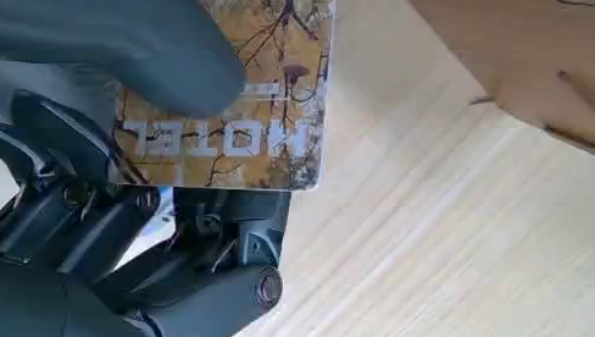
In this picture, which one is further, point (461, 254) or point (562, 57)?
point (461, 254)

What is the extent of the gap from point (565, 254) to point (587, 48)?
173 mm

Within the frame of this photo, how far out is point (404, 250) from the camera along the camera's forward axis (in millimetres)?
247

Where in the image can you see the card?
[238, 34]

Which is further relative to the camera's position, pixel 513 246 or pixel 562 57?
pixel 513 246

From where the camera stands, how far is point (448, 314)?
272mm

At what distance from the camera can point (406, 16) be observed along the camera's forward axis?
0.203 metres

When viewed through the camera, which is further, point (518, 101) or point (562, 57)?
point (518, 101)

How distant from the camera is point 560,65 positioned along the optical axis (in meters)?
0.157

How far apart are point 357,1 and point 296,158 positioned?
101mm

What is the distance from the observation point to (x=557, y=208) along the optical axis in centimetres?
26.7

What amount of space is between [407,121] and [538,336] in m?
0.162

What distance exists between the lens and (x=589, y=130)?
184 millimetres

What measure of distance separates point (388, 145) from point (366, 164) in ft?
0.038

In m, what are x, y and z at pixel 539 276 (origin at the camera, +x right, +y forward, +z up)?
(0.121, 0.282, -0.055)

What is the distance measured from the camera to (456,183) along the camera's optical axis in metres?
0.242

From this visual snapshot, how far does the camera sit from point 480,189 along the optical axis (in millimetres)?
247

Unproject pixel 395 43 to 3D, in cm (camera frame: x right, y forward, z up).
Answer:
(3.6, 20.5, 4.7)
